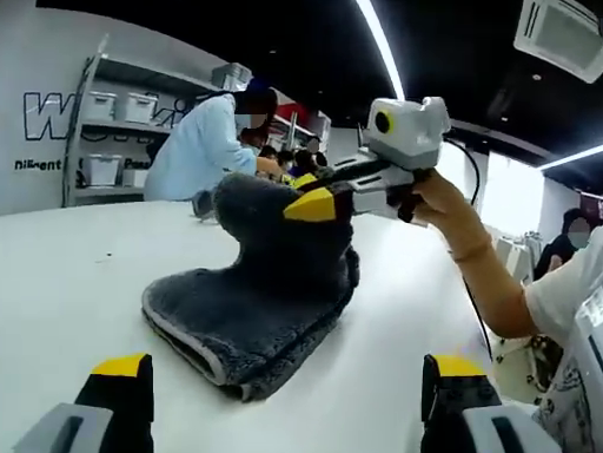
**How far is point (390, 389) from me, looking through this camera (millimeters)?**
179

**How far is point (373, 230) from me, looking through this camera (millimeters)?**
1085

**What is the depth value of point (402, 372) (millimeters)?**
205

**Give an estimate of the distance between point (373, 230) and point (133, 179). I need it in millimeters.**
2022

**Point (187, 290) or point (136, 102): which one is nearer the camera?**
point (187, 290)

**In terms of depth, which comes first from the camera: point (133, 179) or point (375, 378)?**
point (375, 378)

